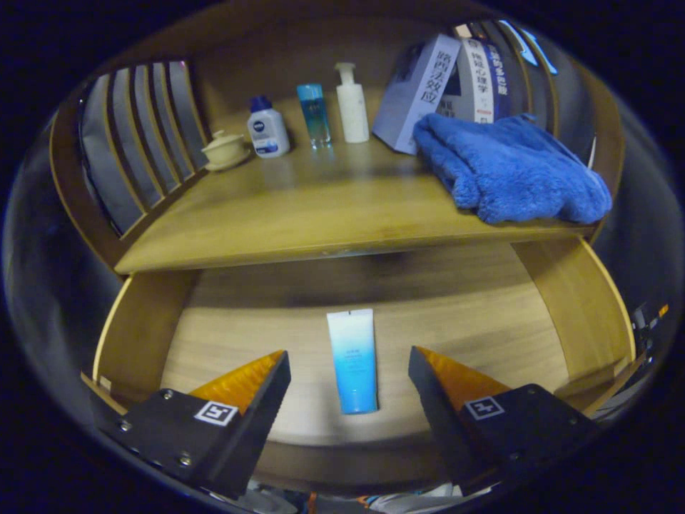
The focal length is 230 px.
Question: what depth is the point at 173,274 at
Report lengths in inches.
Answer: 10.5 inches

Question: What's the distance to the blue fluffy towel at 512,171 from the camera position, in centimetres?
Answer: 12.5 centimetres

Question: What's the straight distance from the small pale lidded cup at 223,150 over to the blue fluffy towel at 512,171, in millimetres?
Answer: 402 millimetres

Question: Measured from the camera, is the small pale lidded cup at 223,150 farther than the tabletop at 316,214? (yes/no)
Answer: yes

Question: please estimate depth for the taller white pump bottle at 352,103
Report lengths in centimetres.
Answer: 30.8 centimetres

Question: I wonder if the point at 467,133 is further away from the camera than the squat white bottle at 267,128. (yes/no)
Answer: no

